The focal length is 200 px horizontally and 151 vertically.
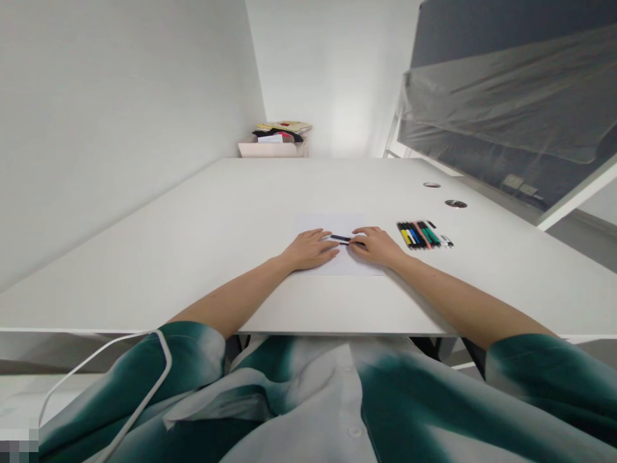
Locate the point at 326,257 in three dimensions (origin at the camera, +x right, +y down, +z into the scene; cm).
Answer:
(4.1, 7.6, 43.3)

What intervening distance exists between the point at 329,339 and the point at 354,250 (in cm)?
23.2

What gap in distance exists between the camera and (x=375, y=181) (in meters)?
0.89

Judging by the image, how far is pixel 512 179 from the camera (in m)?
0.73

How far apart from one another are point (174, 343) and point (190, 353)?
2.5cm

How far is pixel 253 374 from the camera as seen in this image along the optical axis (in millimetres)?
279

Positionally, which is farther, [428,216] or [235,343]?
[428,216]

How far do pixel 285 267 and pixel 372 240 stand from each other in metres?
0.20

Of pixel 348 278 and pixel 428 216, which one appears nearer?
pixel 348 278

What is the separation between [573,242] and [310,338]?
1562 mm

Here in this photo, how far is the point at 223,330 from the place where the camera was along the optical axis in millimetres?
283

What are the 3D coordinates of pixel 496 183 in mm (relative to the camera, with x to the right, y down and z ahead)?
(798, -270, 811)

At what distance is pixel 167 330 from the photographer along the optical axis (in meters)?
0.26

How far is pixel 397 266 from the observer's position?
14.79 inches

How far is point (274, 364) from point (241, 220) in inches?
18.58

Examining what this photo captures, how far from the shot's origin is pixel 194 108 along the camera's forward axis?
1.20 m

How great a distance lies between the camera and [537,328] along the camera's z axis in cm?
23.9

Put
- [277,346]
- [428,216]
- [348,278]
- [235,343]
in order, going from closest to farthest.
[277,346] < [348,278] < [235,343] < [428,216]

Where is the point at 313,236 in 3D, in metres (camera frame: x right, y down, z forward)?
(0.013, 0.015, 0.449)

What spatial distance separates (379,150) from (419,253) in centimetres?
265.0

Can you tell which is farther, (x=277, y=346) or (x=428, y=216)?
(x=428, y=216)

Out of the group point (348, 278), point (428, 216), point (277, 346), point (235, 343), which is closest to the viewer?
point (277, 346)

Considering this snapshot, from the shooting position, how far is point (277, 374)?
30.2 cm
